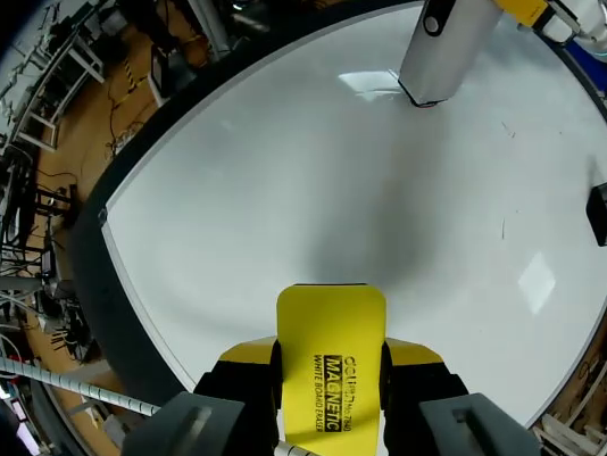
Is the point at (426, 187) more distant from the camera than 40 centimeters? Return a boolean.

false

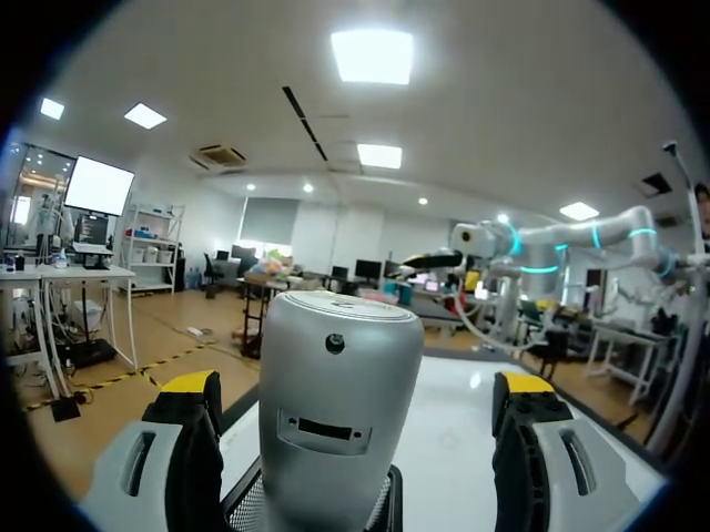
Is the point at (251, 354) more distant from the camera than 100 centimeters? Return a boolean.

true

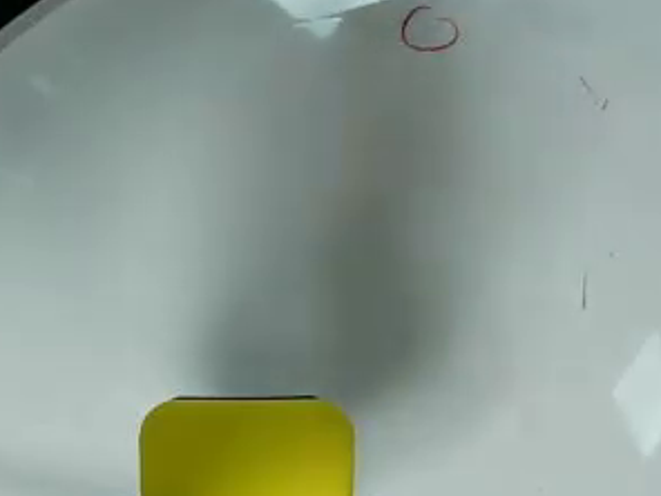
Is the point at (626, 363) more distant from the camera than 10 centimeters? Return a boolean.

true

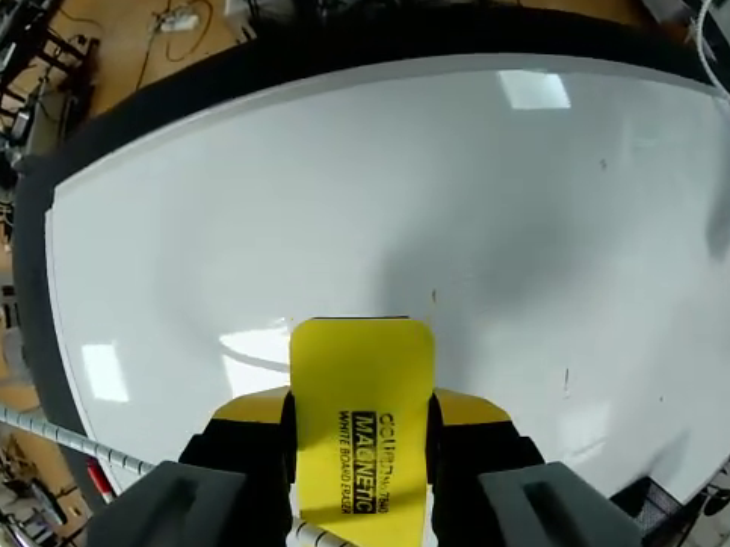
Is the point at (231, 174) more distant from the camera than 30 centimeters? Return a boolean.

false

